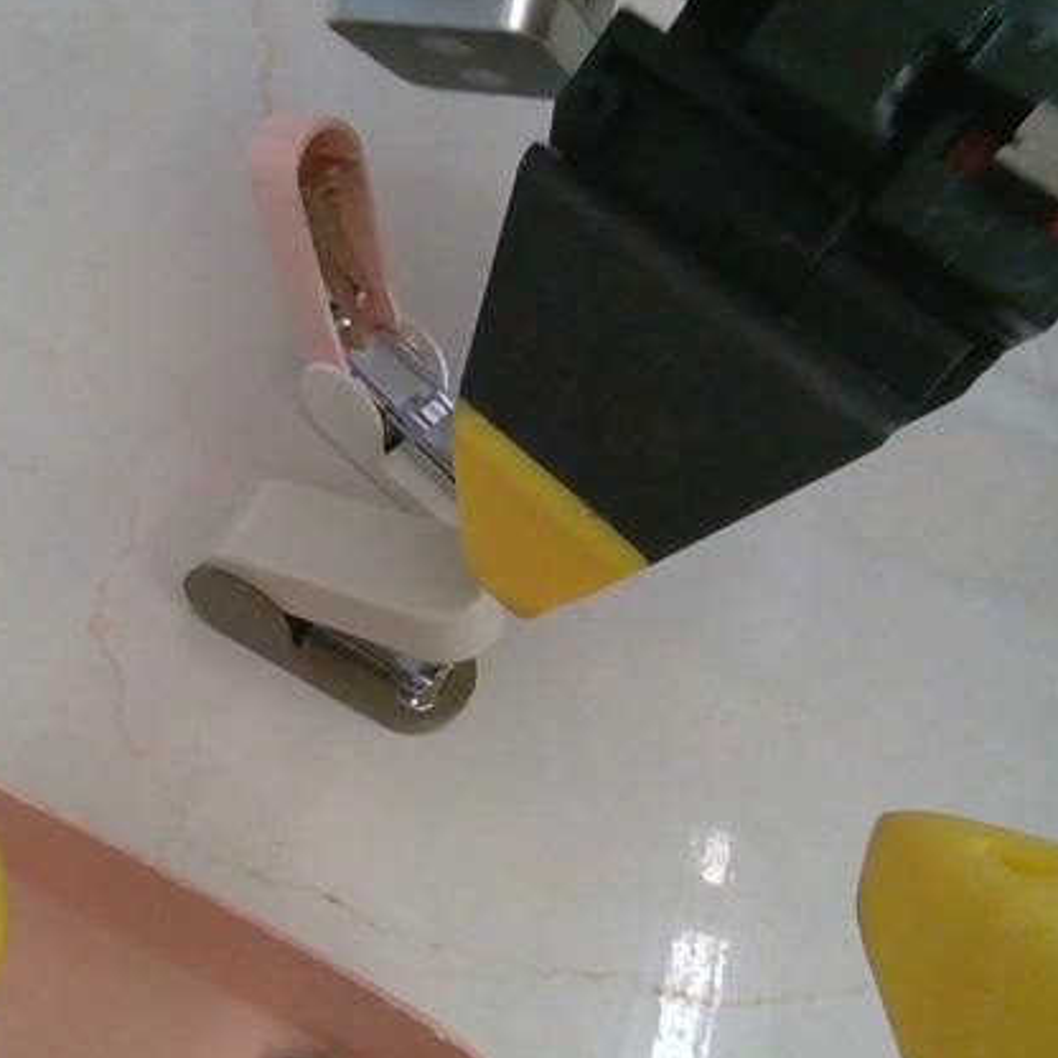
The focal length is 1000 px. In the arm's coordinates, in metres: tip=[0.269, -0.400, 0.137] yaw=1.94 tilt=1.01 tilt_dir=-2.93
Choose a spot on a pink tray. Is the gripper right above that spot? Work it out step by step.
Pink tray: at (141, 993)
Going straight down, the gripper lands at: (317, 960)
Error right in the image ≈ -0.028 m
Error up in the image ≈ -0.002 m
Image right, in the arm's axes = (cos(yaw), sin(yaw)) = (cos(1.94), sin(1.94)) = (-0.361, 0.933)
Image up, in the arm's axes = (-sin(yaw), cos(yaw)) = (-0.933, -0.361)
Move = error right · image right + error up · image up = -0.028 · (-0.361, 0.933) + (-0.002) · (-0.933, -0.361) = (0.012, -0.025) m
Target = tip + move = (0.269, -0.400) + (0.012, -0.025) = (0.281, -0.425) m
Distance to move = √(0.012² + (-0.025)²) = 0.028 m
Lined up (within 0.02 m)? 0.028 ≥ 0.02, so no
